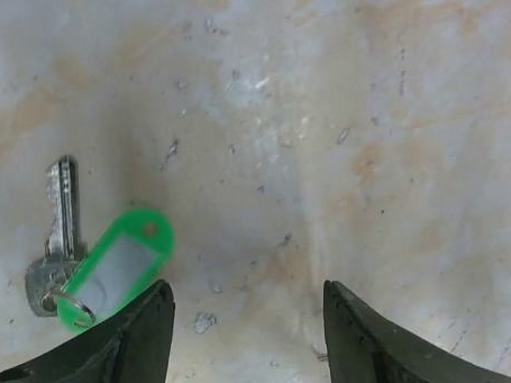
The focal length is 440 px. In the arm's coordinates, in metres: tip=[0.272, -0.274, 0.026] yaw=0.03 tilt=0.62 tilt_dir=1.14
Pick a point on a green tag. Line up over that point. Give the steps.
Green tag: pixel (126, 258)
Where the gripper would land: (237, 276)
Gap right in the picture ≈ -0.040 m
Gap up in the picture ≈ 0.013 m
Picture right, in the arm's axes = (cos(yaw), sin(yaw)) = (cos(0.03), sin(0.03)) = (1.000, 0.030)
Picture up, in the arm's axes = (-sin(yaw), cos(yaw)) = (-0.030, 1.000)
Move = gap right × picture right + gap up × picture up = -0.040 × (1.000, 0.030) + 0.013 × (-0.030, 1.000) = (-0.040, 0.012) m
New position = tip + move = (0.272, -0.274) + (-0.040, 0.012) = (0.232, -0.262) m
Length of the move = √((-0.040)² + 0.012²) = 0.042 m
Lined up to begin with (within 0.02 m)? 0.042 ≥ 0.02, so no
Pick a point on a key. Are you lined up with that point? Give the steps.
Key: pixel (46, 275)
Where the gripper would land: (237, 276)
Gap right in the picture ≈ -0.065 m
Gap up in the picture ≈ 0.009 m
Picture right, in the arm's axes = (cos(yaw), sin(yaw)) = (cos(0.03), sin(0.03)) = (1.000, 0.030)
Picture up, in the arm's axes = (-sin(yaw), cos(yaw)) = (-0.030, 1.000)
Move = gap right × picture right + gap up × picture up = -0.065 × (1.000, 0.030) + 0.009 × (-0.030, 1.000) = (-0.065, 0.007) m
New position = tip + move = (0.272, -0.274) + (-0.065, 0.007) = (0.207, -0.267) m
Length of the move = √((-0.065)² + 0.007²) = 0.065 m
Lined up (within 0.02 m)? 0.065 ≥ 0.02, so no
